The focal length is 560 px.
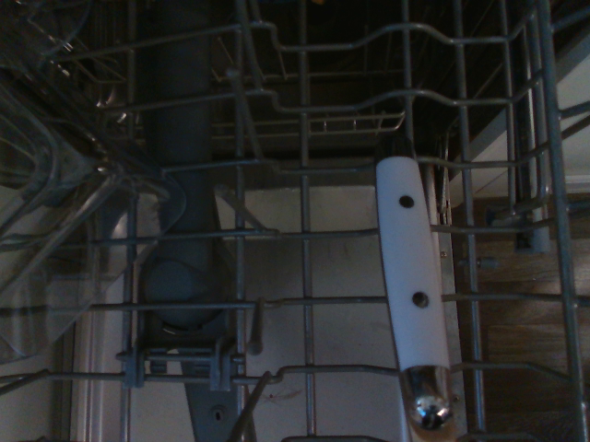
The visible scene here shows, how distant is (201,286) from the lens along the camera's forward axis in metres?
0.254

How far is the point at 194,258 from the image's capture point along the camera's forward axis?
255mm

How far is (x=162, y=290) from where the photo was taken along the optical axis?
0.826 ft

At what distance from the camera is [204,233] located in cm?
25.2

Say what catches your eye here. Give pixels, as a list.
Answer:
- spoon [412,293]

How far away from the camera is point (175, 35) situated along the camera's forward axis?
0.791 feet
